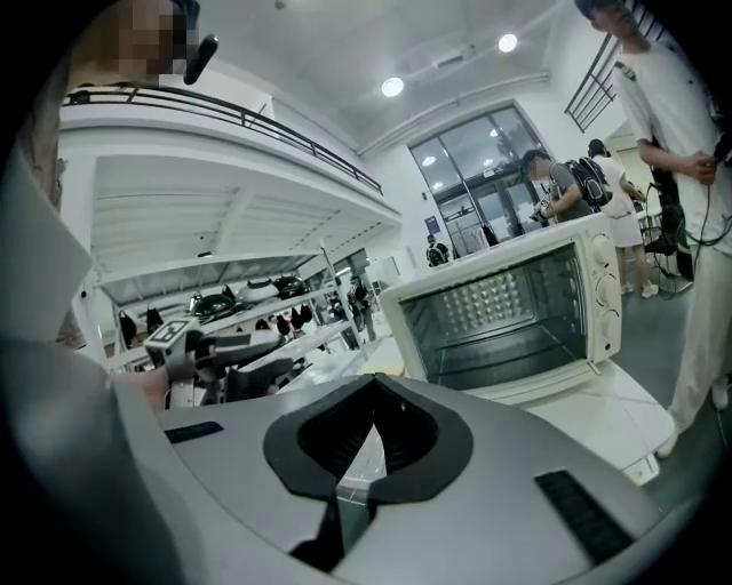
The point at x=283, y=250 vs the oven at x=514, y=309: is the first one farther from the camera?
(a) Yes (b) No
(a)
